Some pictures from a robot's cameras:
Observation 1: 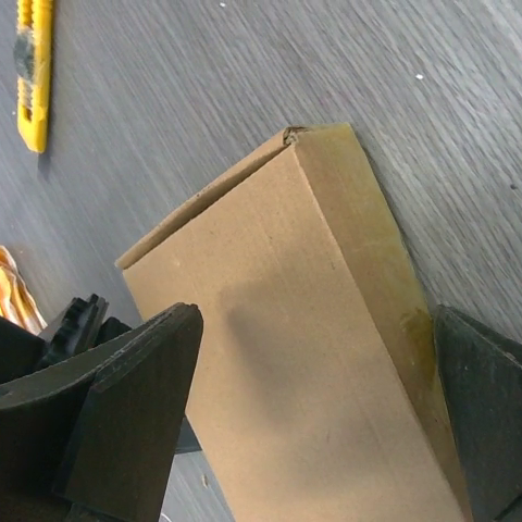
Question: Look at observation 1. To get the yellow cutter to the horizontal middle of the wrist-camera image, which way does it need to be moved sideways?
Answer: right

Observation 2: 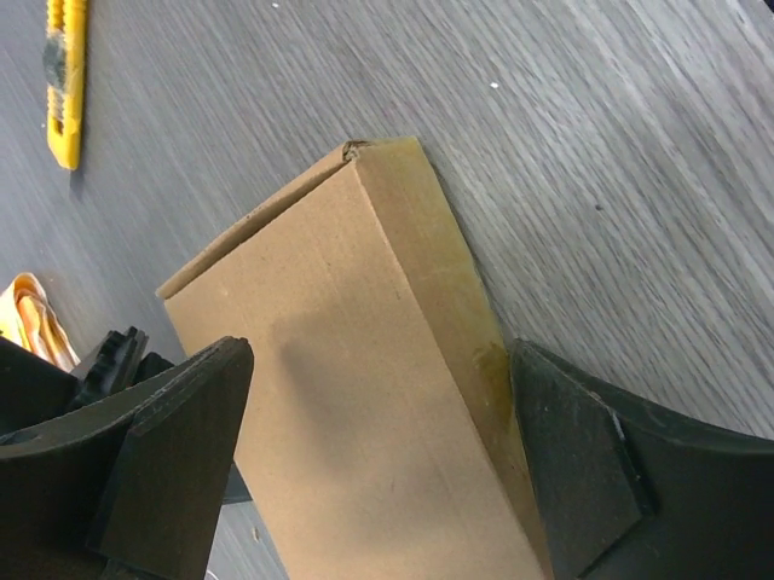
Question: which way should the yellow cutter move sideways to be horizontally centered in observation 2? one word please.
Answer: right

